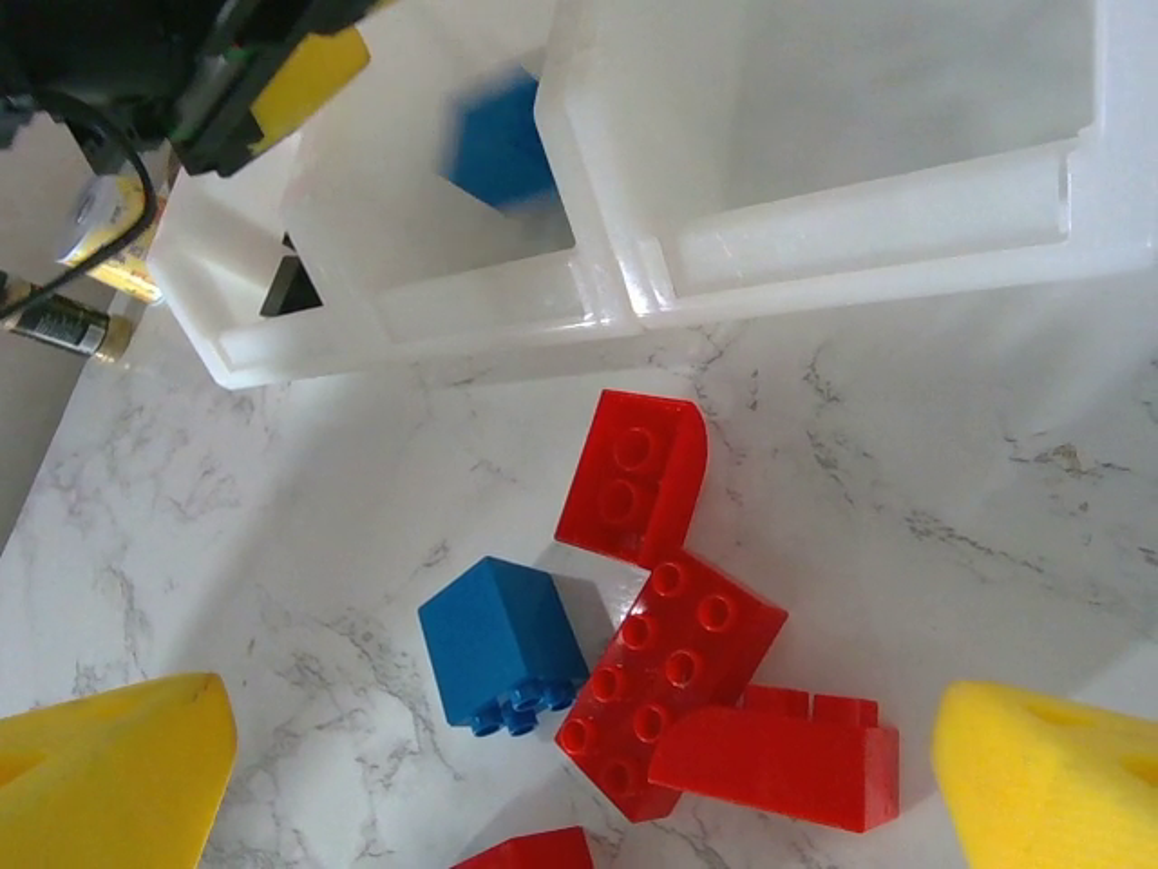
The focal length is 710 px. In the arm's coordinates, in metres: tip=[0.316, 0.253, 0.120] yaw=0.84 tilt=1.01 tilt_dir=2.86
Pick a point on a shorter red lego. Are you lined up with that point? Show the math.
Shorter red lego: pixel (822, 768)
Where the gripper would land if it went straight down: (786, 737)
Offset right in the image ~ 0.006 m
Offset up in the image ~ -0.007 m
Image right, in the arm's axes = (cos(yaw), sin(yaw)) = (cos(0.84), sin(0.84)) = (0.667, 0.745)
Image up, in the arm's axes = (-sin(yaw), cos(yaw)) = (-0.745, 0.667)
Move = offset right * image right + offset up * image up = 0.006 * (0.667, 0.745) + (-0.007) * (-0.745, 0.667) = (0.009, 0.000) m
Goal = tip + move = (0.316, 0.253) + (0.009, 0.000) = (0.325, 0.253) m
Length of the move = sqrt(0.009**2 + 0.000**2) = 0.009 m
Lined up (within 0.02 m)? 0.009 < 0.02, so yes
